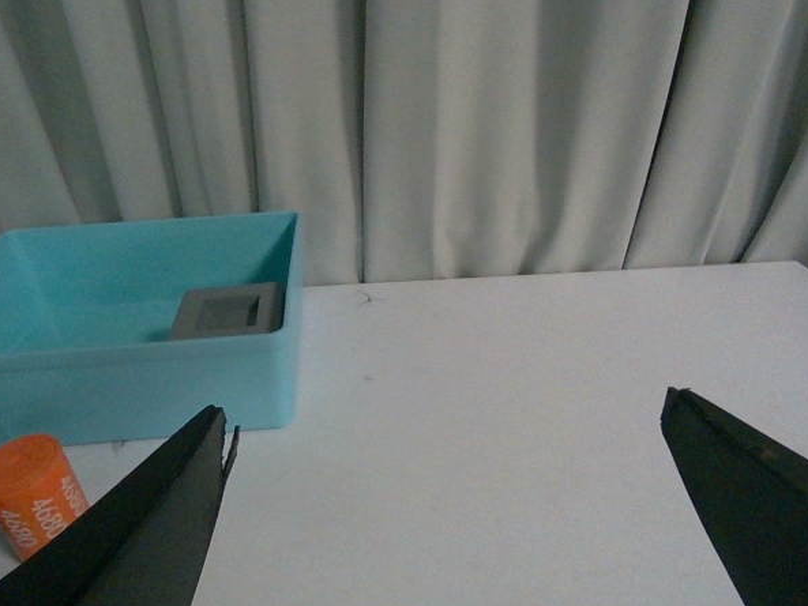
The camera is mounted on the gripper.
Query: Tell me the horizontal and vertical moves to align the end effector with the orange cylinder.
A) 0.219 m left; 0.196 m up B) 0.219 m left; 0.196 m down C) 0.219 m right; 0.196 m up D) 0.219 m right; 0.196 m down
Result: B
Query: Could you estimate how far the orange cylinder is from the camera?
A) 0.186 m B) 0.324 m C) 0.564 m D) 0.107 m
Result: B
